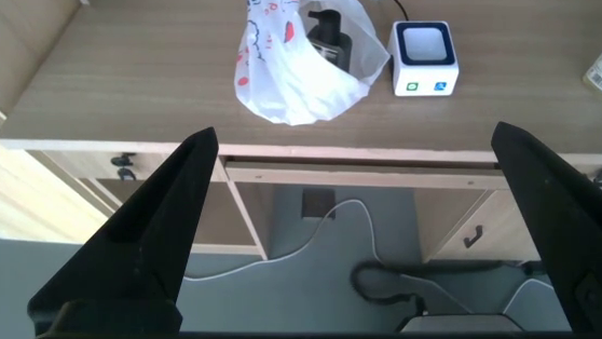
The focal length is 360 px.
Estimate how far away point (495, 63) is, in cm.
62.0
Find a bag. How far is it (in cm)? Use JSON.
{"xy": [295, 90], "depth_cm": 48.3}
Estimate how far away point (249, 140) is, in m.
0.517
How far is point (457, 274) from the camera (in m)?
1.101
